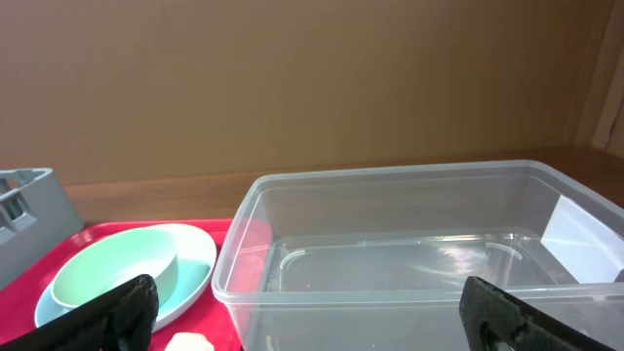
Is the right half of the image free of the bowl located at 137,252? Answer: yes
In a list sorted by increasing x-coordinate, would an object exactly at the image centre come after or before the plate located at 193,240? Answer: after
